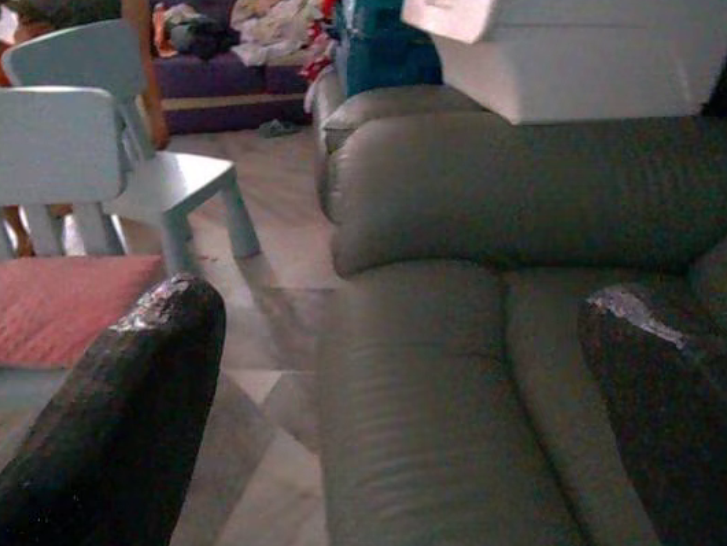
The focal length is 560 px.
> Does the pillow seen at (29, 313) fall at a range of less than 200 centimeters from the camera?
Yep
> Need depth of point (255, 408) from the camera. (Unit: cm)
113.3 centimeters
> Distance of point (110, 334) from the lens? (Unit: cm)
7.6 centimeters
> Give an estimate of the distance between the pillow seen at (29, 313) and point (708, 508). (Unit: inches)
36.7 inches
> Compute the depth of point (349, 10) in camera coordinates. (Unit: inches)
43.3 inches
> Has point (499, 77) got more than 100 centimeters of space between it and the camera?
Nope
